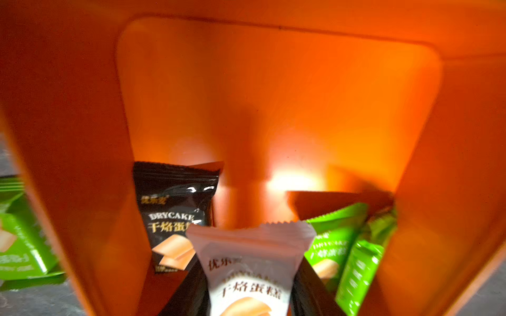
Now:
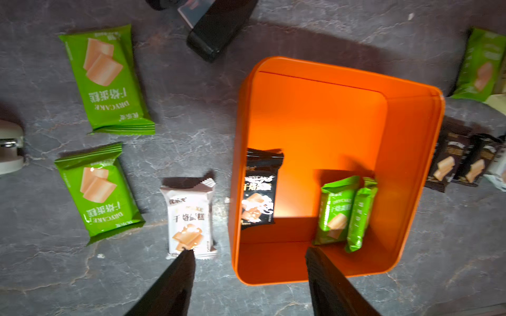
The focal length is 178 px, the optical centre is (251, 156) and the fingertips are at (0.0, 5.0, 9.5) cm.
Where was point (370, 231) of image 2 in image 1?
[377, 293]
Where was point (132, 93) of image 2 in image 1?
out of view
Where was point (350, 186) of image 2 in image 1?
[348, 219]
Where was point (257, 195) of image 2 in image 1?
[178, 237]
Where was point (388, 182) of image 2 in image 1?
[423, 215]
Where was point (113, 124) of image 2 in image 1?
out of view
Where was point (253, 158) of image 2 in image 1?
[162, 183]
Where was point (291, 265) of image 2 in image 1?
out of view
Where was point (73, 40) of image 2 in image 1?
out of view
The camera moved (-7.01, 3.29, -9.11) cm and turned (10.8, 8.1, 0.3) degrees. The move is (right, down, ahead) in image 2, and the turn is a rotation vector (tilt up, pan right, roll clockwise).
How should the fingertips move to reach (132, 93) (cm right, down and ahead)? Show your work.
Match in image 1: out of view, so can't triangulate
Depth by eye: about 15.1 cm
Right of the camera: about -10.1 cm
Down from the camera: about -5.1 cm
Offset = (right, down, depth) - fingertips = (-10.1, -5.1, 15.1) - (0.0, 5.0, 9.5) = (-10.1, -10.1, 5.6) cm
Between the fingers? no
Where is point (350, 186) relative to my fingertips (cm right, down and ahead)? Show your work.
Match in image 1: (348, 219)
Lens distortion: small
Without the rotation = (348, 219) rotated by (-10.8, -8.1, -0.3) degrees = (325, 254)
Parallax in y = 254 - 186 = 68 px
Pixels from centre = 254 - 156 = 98 px
Depth = (focal length * move down - pixels from centre * move ahead) / parallax = (178 * 3.29 - 98 * (-9.11)) / 68 = (585.62 - (-892.78)) / 68 = 1478.4 / 68 = 21.7 cm
Right of the camera: about 12.0 cm
Down from the camera: about 3.3 cm
Offset = (right, down, depth) - fingertips = (12.0, 3.3, 21.7) - (0.0, 5.0, 9.5) = (12.0, -1.7, 12.2) cm
Between the fingers? no
